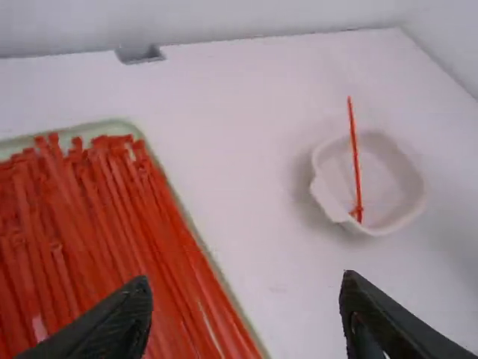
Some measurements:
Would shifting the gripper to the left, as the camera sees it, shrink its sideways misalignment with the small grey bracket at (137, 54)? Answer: yes
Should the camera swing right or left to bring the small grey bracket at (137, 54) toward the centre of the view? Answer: left
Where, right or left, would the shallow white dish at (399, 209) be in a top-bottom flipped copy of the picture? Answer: right
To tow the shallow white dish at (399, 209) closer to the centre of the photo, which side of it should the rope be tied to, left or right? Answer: left
